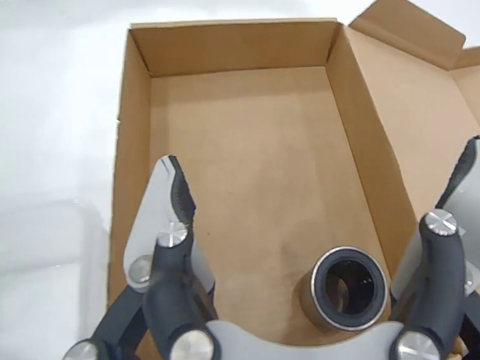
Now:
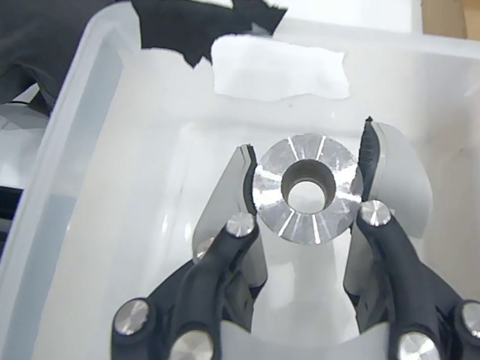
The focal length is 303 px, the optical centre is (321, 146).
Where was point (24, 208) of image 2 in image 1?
out of view
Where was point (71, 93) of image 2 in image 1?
out of view
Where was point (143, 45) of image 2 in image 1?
out of view
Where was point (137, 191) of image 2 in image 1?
out of view
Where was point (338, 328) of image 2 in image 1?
out of view
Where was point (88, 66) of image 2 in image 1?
out of view
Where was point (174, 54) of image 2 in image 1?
out of view
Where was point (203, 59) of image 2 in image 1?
out of view
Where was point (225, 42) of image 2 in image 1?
out of view
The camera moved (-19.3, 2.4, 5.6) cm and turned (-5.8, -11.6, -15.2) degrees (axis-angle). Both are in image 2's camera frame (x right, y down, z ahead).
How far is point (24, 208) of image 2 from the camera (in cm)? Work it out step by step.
Match in image 1: out of view, so can't triangulate
Estimated depth ≈ 9.9 cm
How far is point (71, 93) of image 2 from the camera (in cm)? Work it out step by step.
Match in image 1: out of view, so can't triangulate
Estimated depth ≈ 11.7 cm
